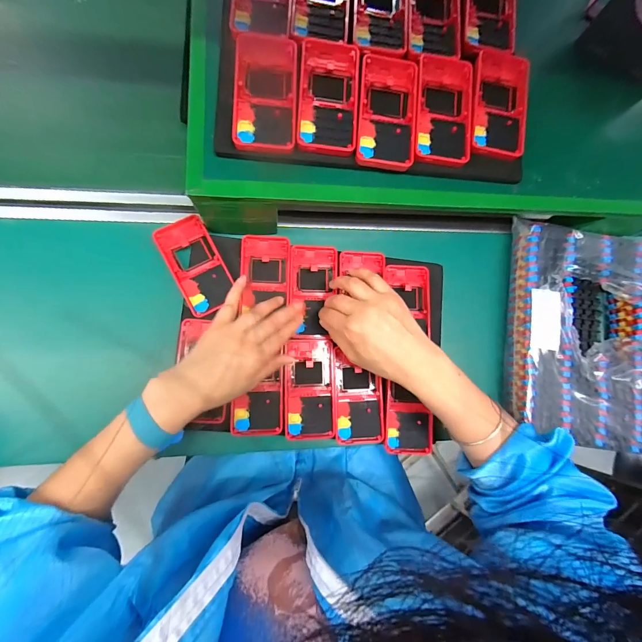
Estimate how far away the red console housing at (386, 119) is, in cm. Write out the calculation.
Endpoints: (391, 56), (383, 169)
Real size ≈ 12.4 cm
Size in the image = √((391 - 383)² + (169 - 56)²) = 113 px
Focal length ≈ 320 px
Depth = focal length · real size / size in the image = 320 · 12.4 / 113 = 35.1 cm
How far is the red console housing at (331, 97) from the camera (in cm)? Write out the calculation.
Endpoints: (329, 41), (323, 154)
Real size ≈ 12.0 cm
Size in the image = √((329 - 323)² + (154 - 41)²) = 113 px
Depth = focal length · real size / size in the image = 320 · 12.0 / 113 = 34.0 cm
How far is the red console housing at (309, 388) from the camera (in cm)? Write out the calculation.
Endpoints: (307, 336), (310, 439)
Real size ≈ 12.9 cm
Size in the image = √((310 - 307)² + (439 - 336)²) = 103 px
Depth = focal length · real size / size in the image = 320 · 12.9 / 103 = 40.1 cm
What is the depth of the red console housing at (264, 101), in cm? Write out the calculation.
Endpoints: (267, 35), (262, 152)
Real size ≈ 12.2 cm
Size in the image = √((267 - 262)² + (152 - 35)²) = 117 px
Depth = focal length · real size / size in the image = 320 · 12.2 / 117 = 33.4 cm
